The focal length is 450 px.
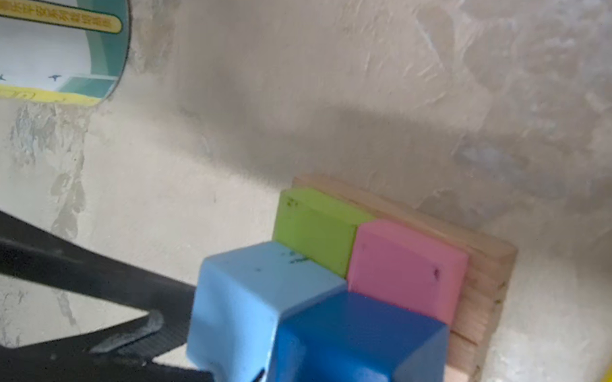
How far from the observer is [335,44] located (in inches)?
6.48

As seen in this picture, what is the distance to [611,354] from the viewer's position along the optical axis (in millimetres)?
117

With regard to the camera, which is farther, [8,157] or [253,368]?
[8,157]

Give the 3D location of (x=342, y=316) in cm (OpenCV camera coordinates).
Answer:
(0.9, 2.8, 11.2)

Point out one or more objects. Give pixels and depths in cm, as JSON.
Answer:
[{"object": "dark-blue cube", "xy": [348, 378], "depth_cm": 9.7}]

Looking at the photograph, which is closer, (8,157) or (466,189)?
(466,189)

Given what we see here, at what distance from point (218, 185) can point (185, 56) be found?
0.062 m

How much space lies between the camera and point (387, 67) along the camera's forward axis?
0.152 meters

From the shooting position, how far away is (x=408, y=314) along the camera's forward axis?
116 millimetres

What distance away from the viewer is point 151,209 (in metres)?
0.247

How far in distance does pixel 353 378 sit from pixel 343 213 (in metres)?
0.051

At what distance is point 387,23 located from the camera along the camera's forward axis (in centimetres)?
15.0

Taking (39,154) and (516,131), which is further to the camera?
(39,154)

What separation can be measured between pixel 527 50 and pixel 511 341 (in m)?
0.079

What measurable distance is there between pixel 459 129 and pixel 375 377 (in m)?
0.077

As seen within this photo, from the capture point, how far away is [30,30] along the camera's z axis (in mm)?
214

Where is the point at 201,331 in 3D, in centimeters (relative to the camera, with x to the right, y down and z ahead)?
(-2.8, 3.5, 12.8)

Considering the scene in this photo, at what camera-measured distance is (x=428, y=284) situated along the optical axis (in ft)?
0.380
